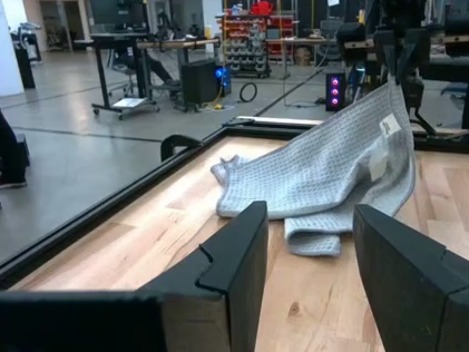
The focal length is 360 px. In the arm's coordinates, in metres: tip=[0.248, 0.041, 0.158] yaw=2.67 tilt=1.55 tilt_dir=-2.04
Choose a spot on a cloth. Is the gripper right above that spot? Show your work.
Cloth: at (311, 178)
Going straight down, the gripper lands: below the image
Error right in the image ≈ 0.030 m
Error up in the image ≈ 0.340 m
Image right, in the arm's axes = (cos(yaw), sin(yaw)) = (cos(2.67), sin(2.67)) = (-0.891, 0.454)
Image up, in the arm's axes = (-sin(yaw), cos(yaw)) = (-0.454, -0.891)
Move = error right × image right + error up × image up = 0.030 × (-0.891, 0.454) + 0.340 × (-0.454, -0.891) = (-0.181, -0.289) m
Target = tip + move = (0.248, 0.041) + (-0.181, -0.289) = (0.067, -0.248) m
Length of the move = √((-0.181)² + (-0.289)²) = 0.341 m
Lined up (within 0.02 m)? 0.341 ≥ 0.02, so no
